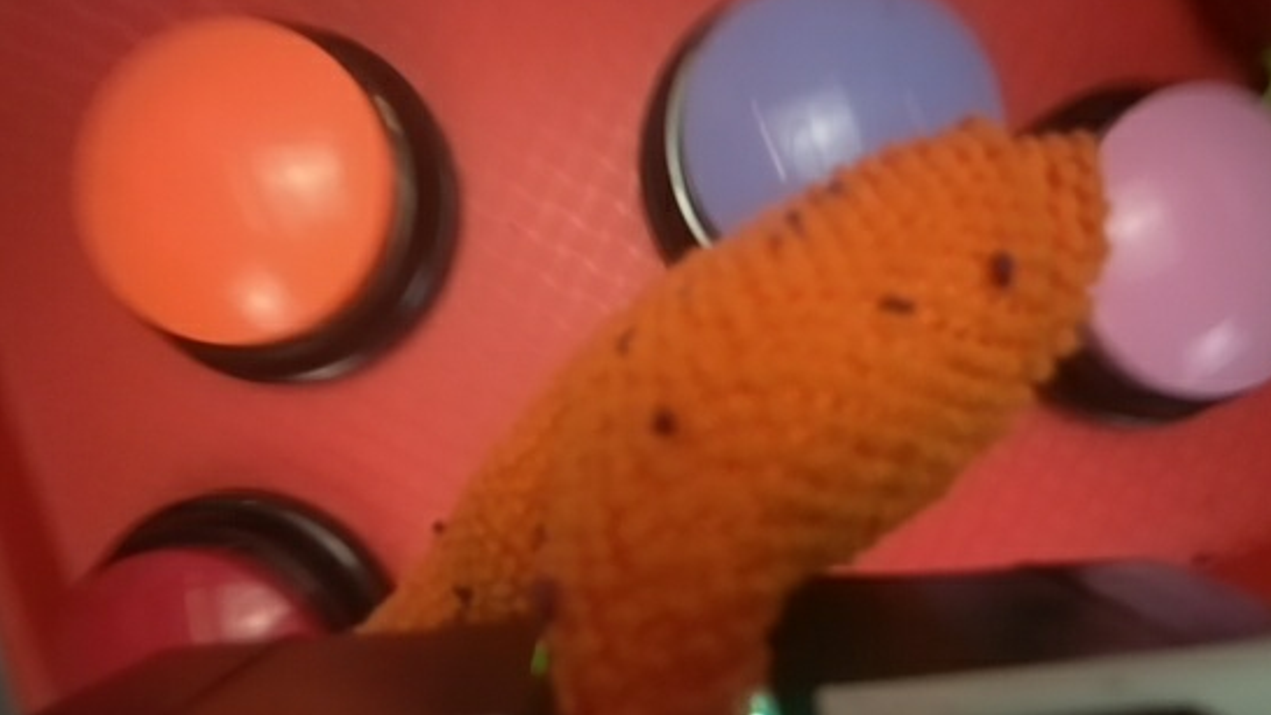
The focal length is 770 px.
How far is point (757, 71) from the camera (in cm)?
16.2
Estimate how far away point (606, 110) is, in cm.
19.6
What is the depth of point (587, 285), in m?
0.20
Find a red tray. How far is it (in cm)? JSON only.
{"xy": [534, 31], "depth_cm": 19.4}
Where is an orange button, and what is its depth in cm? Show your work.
Location: (233, 152)
Opposite edges: (235, 19), (235, 343)
Apparent size = 343 - 19 = 324 px
Real size ≈ 7.1 cm
Distance from the camera = focal length * real size / apparent size = 770 * 7.1 / 324 = 16.9 cm
